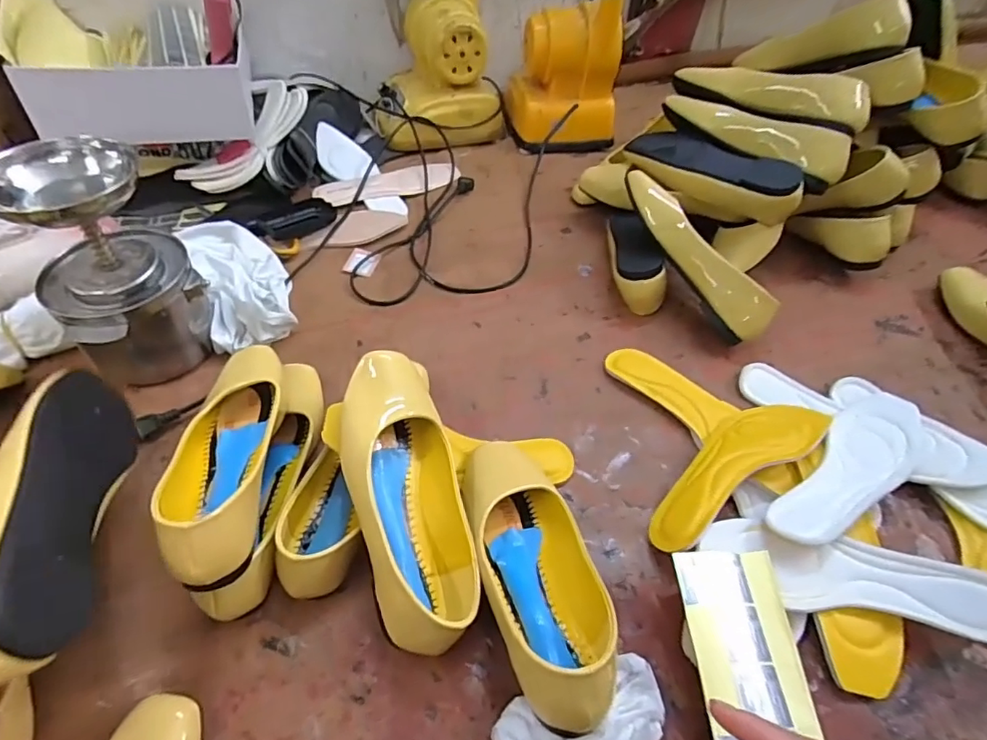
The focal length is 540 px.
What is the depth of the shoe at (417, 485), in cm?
44.8
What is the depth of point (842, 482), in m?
0.51
